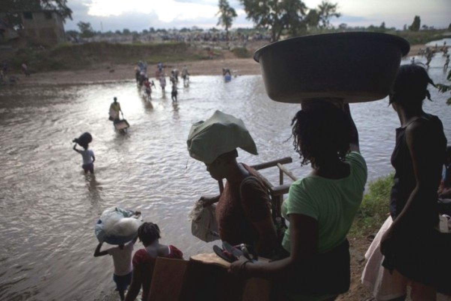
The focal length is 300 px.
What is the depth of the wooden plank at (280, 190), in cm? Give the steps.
Endpoints: (270, 191), (289, 188)
Actual span ≈ 15.3 cm
Span in the image = √((289 - 270)² + (191 - 188)²) = 19 px
Depth = focal length · actual span / span in the image = 300 · 15.3 / 19 = 241.6 cm
